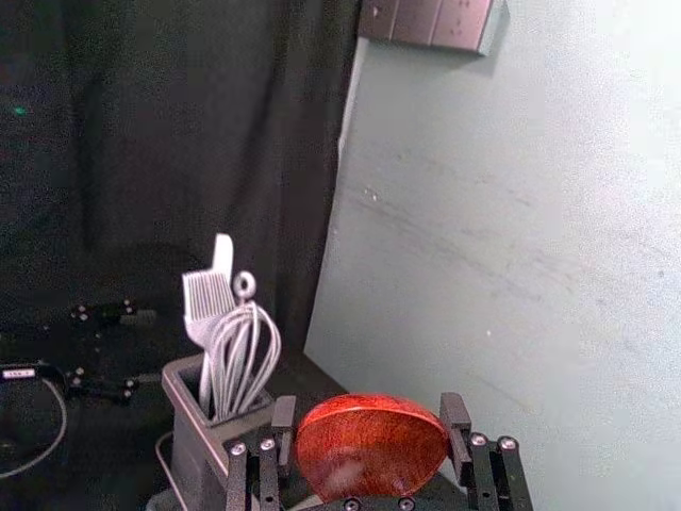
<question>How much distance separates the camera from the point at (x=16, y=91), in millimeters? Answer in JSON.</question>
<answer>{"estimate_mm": 598}</answer>
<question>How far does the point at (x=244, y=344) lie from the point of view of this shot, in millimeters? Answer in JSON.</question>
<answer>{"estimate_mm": 309}</answer>
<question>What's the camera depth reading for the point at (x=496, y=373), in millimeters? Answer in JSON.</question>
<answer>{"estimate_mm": 738}</answer>
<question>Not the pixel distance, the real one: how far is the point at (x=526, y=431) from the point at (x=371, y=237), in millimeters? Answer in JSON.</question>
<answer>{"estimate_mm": 460}</answer>
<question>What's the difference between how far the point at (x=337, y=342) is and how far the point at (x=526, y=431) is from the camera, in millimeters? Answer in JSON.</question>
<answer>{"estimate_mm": 299}</answer>
